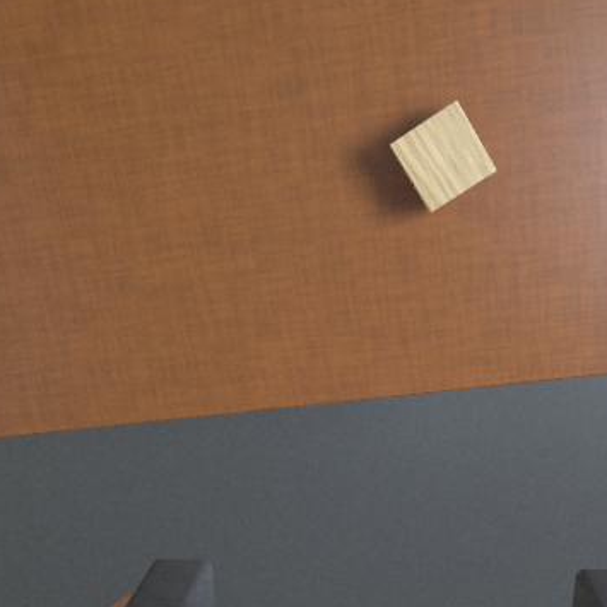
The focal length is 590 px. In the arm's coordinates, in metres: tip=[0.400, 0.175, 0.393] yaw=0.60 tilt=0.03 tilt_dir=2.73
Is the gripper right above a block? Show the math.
Block: pixel (443, 156)
Spot straight below the gripper: (404, 297)
Error right in the image: about 0.021 m
Error up in the image: about 0.093 m
Image right, in the arm's axes = (cos(yaw), sin(yaw)) = (cos(0.60), sin(0.60)) = (0.825, 0.565)
Image up, in the arm's axes = (-sin(yaw), cos(yaw)) = (-0.565, 0.825)
Move = error right * image right + error up * image up = 0.021 * (0.825, 0.565) + 0.093 * (-0.565, 0.825) = (-0.035, 0.089) m
Target = tip + move = (0.400, 0.175) + (-0.035, 0.089) = (0.365, 0.264) m
Distance to move = sqrt((-0.035)^2 + 0.089^2) = 0.096 m
Lined up (within 0.02 m)? 0.096 >= 0.02, so no
